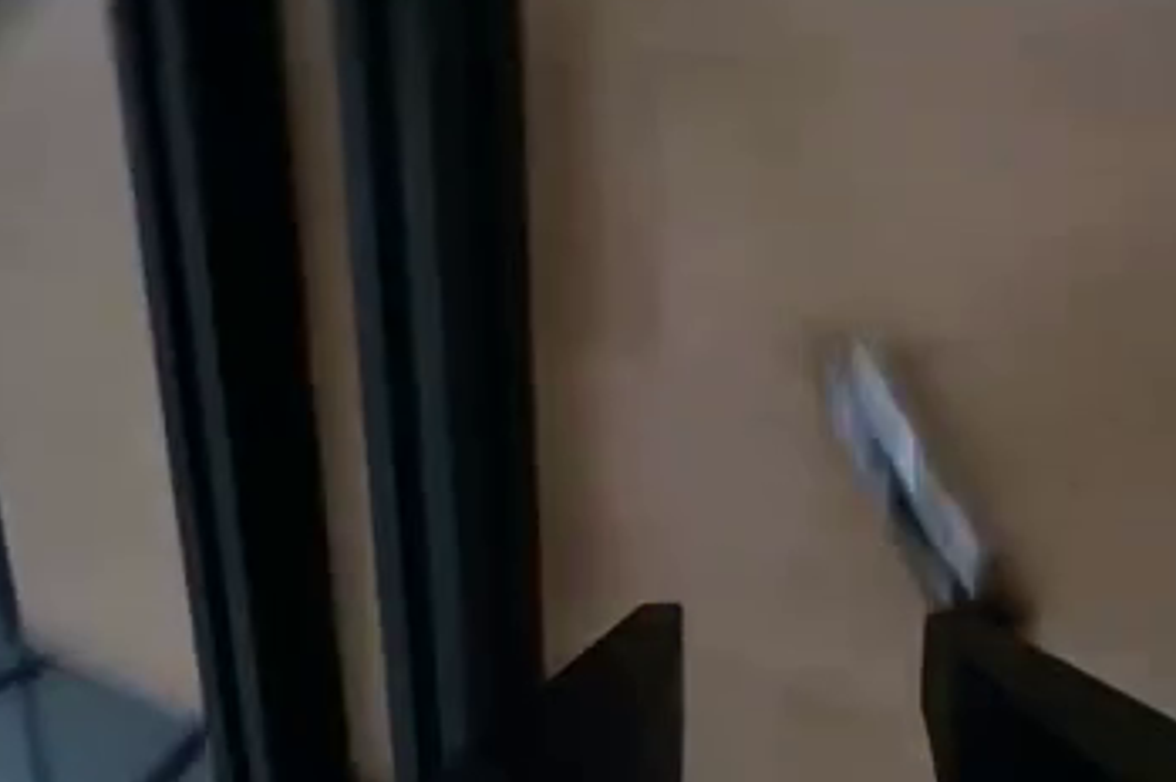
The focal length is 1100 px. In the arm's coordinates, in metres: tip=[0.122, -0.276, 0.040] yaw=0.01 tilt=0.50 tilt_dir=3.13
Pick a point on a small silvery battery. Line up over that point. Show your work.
Small silvery battery: pixel (911, 487)
Going straight down, the gripper lands at: (948, 490)
Offset right in the image ≈ -0.006 m
Offset up in the image ≈ 0.000 m
Image right, in the arm's axes = (cos(yaw), sin(yaw)) = (cos(0.01), sin(0.01)) = (1.000, 0.010)
Image up, in the arm's axes = (-sin(yaw), cos(yaw)) = (-0.010, 1.000)
Move = offset right · image right + offset up · image up = -0.006 · (1.000, 0.010) + 0.000 · (-0.010, 1.000) = (-0.006, 0.000) m
Goal = tip + move = (0.122, -0.276) + (-0.006, 0.000) = (0.116, -0.276) m
Distance to move = √((-0.006)² + 0.000²) = 0.006 m
Lined up before the move (within 0.02 m)? 0.006 < 0.02, so yes
